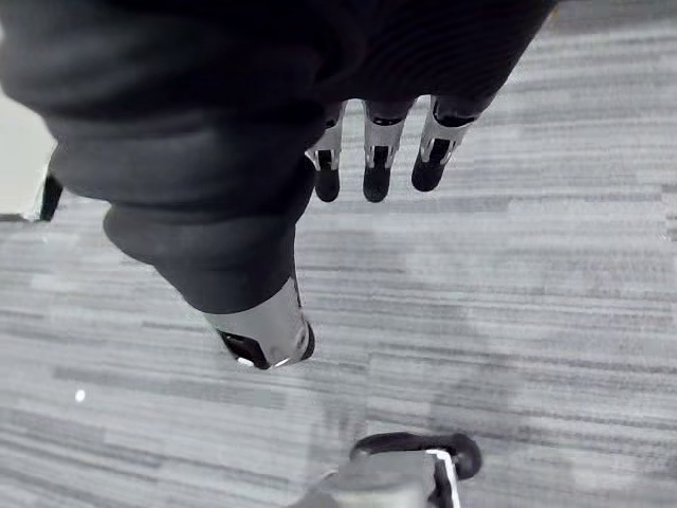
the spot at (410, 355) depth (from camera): 54.8cm
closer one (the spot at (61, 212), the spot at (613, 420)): the spot at (613, 420)
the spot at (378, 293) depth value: 59.2cm
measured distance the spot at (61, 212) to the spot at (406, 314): 95.7cm
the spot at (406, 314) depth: 56.8cm
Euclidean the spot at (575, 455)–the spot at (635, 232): 36.7cm
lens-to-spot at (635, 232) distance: 52.1cm
